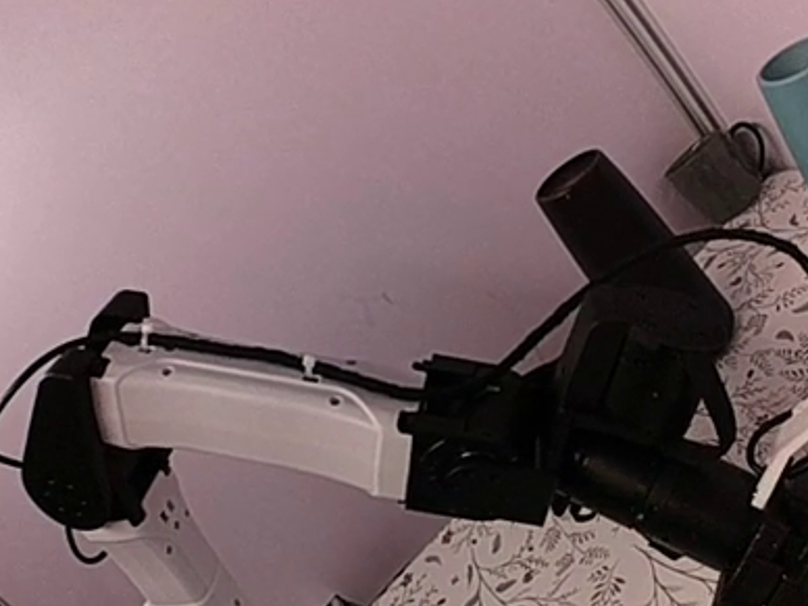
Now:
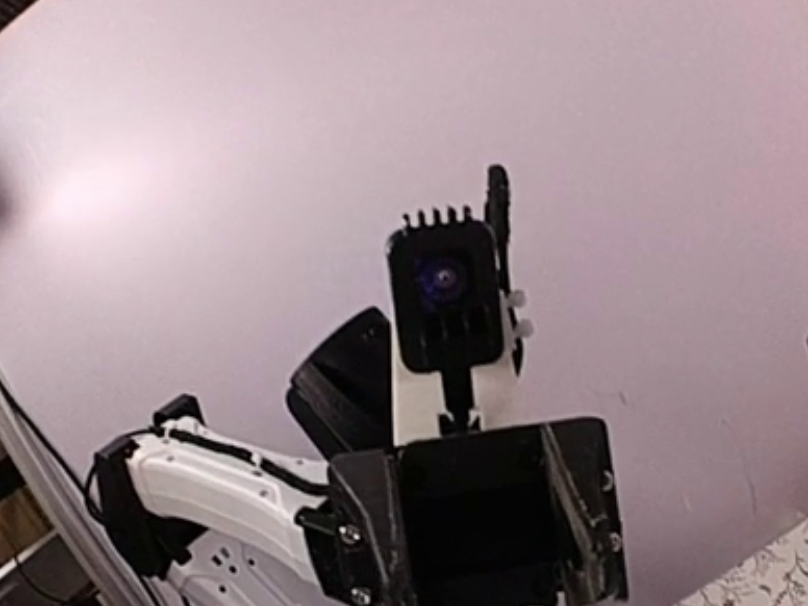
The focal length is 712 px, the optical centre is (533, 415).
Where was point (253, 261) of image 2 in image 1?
[8, 272]
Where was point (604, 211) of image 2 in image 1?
[323, 125]
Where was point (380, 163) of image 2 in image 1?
[100, 142]
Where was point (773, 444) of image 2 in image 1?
[546, 303]
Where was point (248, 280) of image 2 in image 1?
[9, 291]
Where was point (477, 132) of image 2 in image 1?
[185, 85]
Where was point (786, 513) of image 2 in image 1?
hidden
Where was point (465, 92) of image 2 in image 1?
[165, 50]
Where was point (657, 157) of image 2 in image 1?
[364, 60]
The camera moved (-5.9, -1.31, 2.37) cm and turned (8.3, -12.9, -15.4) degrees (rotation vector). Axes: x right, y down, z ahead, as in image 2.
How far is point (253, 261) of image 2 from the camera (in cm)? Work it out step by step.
Match in image 1: (8, 272)
Lens distortion: too large to triangulate
Depth by eye ≈ 66.3 cm
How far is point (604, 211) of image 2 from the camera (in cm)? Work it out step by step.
Match in image 1: (323, 125)
Lens distortion: too large to triangulate
Depth by eye ≈ 70.3 cm
